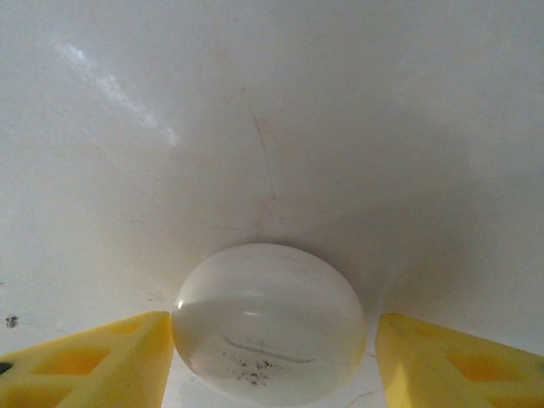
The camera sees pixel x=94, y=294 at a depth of 0.11 metres.
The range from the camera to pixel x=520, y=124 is 0.07 metres.
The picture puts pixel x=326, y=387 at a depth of 0.09 metres.
